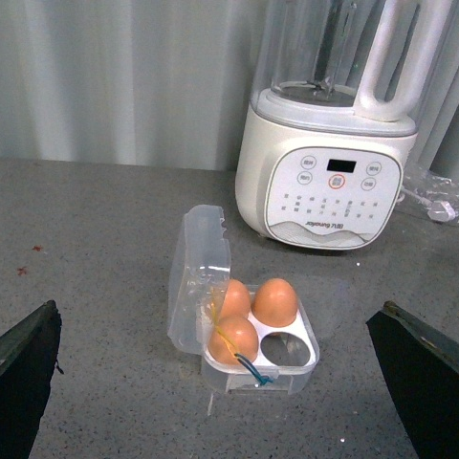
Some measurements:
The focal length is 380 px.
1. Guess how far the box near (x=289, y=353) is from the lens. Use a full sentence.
The depth of the box near (x=289, y=353) is 328 mm.
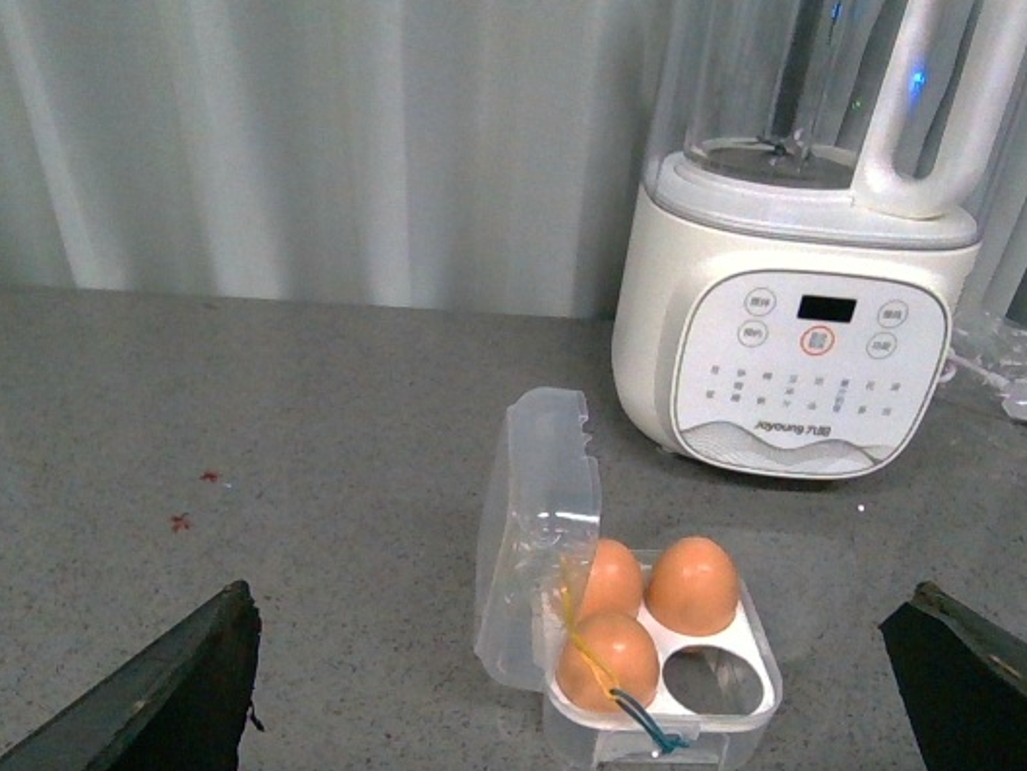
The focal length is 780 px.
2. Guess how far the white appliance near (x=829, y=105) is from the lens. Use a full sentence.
The depth of the white appliance near (x=829, y=105) is 507 mm.
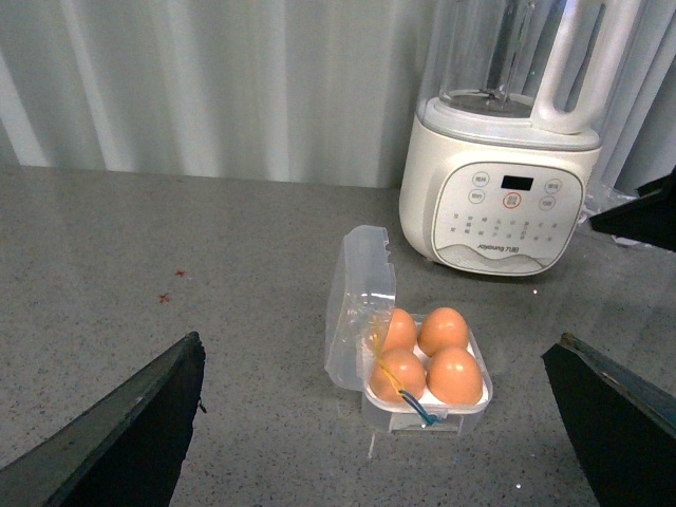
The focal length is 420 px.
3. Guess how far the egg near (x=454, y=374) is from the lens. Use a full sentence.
The depth of the egg near (x=454, y=374) is 307 mm.
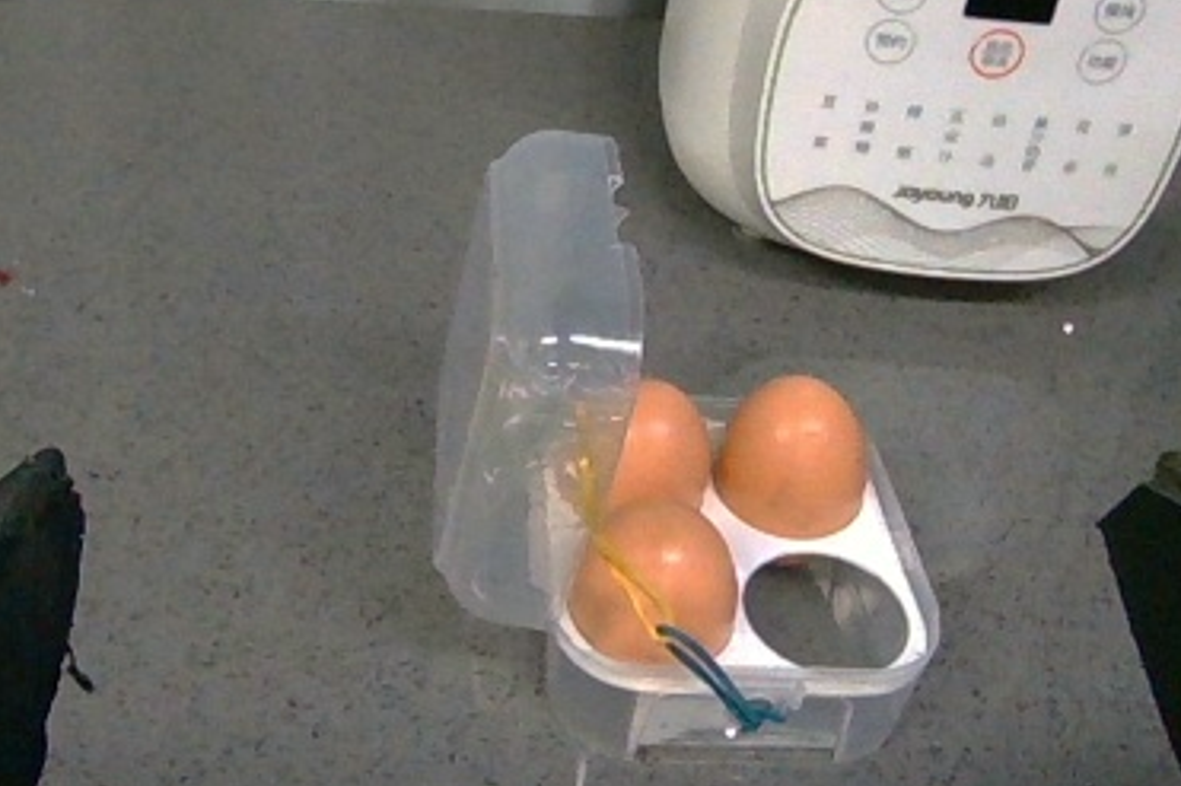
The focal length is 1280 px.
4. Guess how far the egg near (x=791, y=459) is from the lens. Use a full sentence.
The depth of the egg near (x=791, y=459) is 344 mm.
